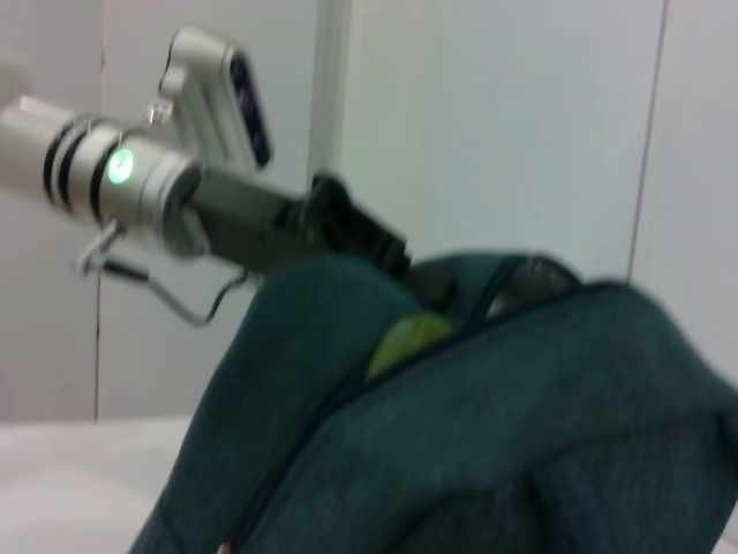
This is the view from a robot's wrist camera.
Which of these is closer to the viewer: the spot at pixel 584,49 or the spot at pixel 667,164? Answer: spot at pixel 667,164
camera to the spot at pixel 655,200 distance pls
(in cm) Roughly is fine. Answer: 55
Judge whether the spot at pixel 55,98 lies more than 280 centimeters away from the camera. Answer yes or no. Answer: no
How far does the camera sit from the spot at pixel 434,185 in cm? Roughly is fine. Answer: 88
Estimate depth: the spot at pixel 119,510. (in cm) Roughly is fine. Answer: 50
Distance from the spot at pixel 434,185 to the spot at pixel 584,49 in cm? Roughly is fine. Answer: 29
